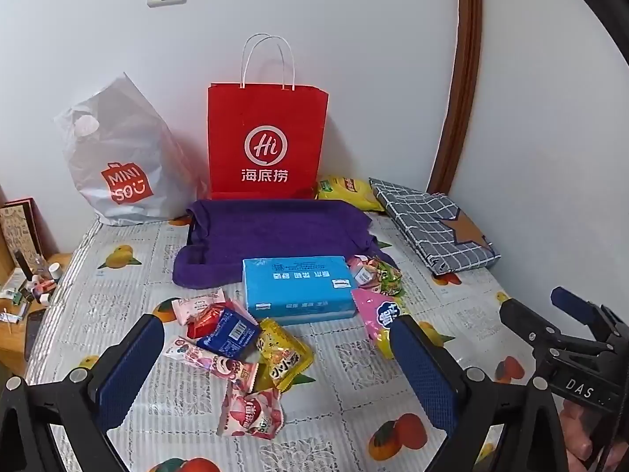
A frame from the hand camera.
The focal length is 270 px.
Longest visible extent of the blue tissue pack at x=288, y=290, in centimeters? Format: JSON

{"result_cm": 14.4}

